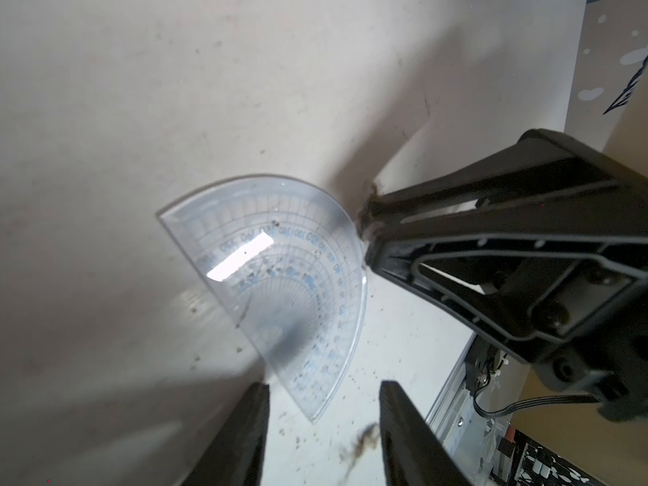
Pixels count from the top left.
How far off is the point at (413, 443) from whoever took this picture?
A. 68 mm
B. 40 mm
A
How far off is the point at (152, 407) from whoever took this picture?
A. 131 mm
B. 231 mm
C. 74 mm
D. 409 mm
C
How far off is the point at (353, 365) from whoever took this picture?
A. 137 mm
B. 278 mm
A
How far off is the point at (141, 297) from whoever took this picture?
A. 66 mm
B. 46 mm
A
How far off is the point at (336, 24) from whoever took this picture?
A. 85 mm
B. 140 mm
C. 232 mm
A
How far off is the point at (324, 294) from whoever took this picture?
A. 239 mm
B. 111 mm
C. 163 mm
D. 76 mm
B
